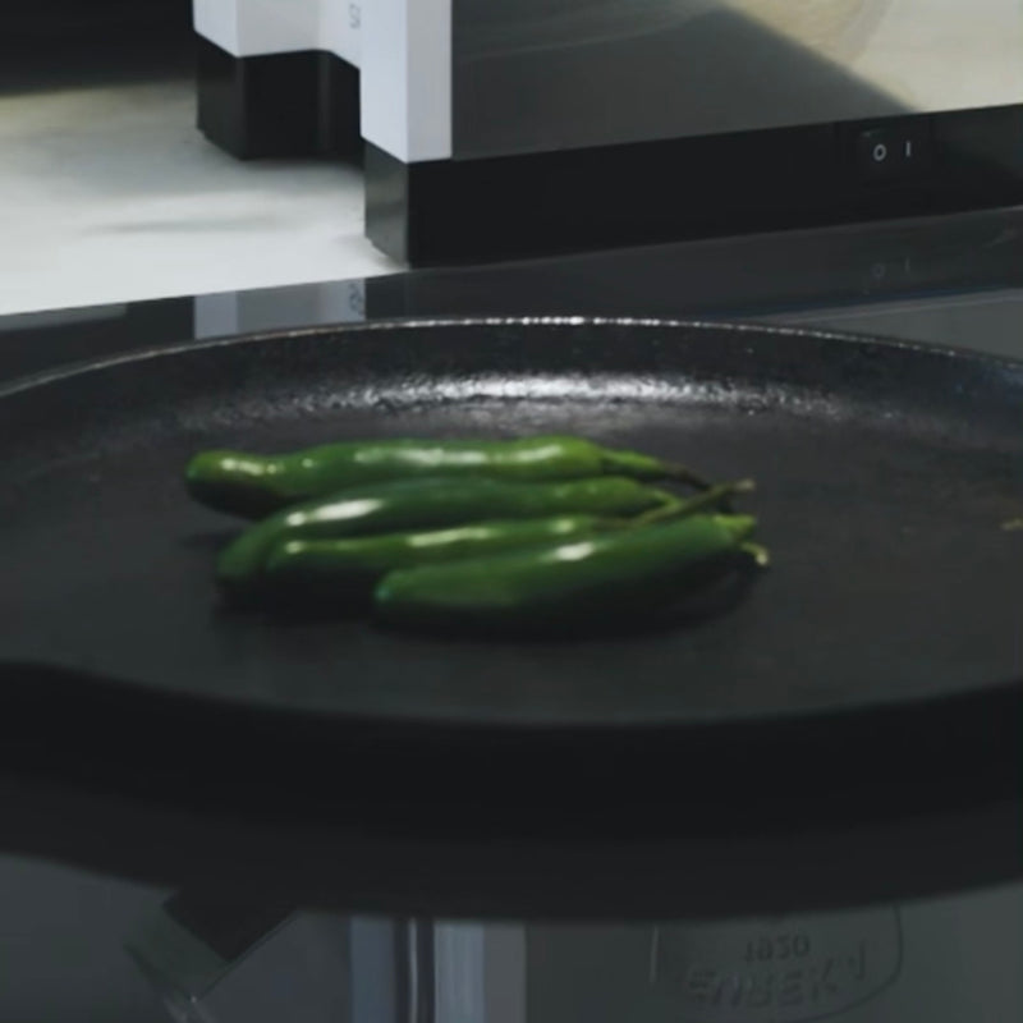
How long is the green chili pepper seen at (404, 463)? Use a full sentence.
The length of the green chili pepper seen at (404, 463) is about 110 mm.

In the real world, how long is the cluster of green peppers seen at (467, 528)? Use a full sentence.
The span of the cluster of green peppers seen at (467, 528) along its longest direction is 119 mm.

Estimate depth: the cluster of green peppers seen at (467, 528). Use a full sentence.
The range from the camera to the cluster of green peppers seen at (467, 528) is 947 mm.

